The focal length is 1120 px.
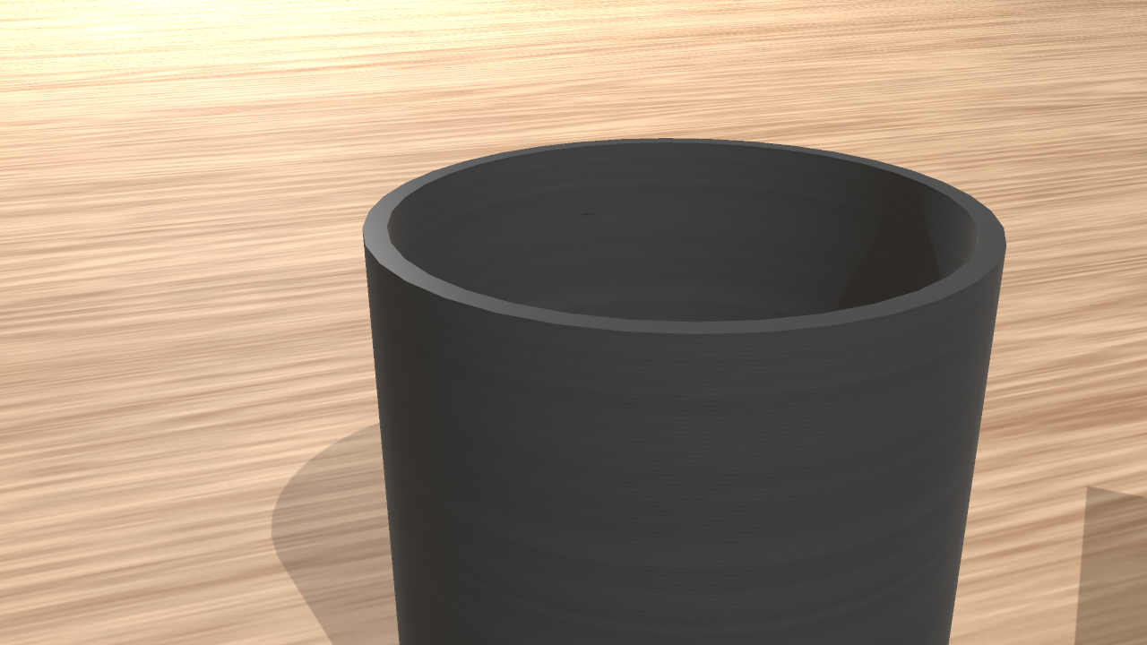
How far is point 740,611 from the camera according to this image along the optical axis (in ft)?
0.392

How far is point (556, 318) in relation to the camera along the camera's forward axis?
0.363 ft

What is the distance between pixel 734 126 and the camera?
0.529 metres

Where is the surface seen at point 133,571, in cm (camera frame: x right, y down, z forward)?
(-8.0, 4.5, 20.5)

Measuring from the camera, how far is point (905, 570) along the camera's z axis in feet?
0.416

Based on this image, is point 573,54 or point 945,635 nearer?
point 945,635

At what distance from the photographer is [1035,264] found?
35.0 cm

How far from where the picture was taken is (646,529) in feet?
0.380

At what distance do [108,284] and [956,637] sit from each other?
0.876 feet

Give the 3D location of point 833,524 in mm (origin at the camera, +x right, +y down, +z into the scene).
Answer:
(27, 21, 118)

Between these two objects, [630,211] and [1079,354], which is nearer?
[630,211]

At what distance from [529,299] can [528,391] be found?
6.7 centimetres

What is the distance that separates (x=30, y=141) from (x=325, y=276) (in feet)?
0.828

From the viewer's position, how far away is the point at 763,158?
0.174m

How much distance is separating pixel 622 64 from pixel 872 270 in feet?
1.782

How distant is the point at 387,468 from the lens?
142 millimetres

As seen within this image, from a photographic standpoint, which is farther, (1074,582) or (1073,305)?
(1073,305)
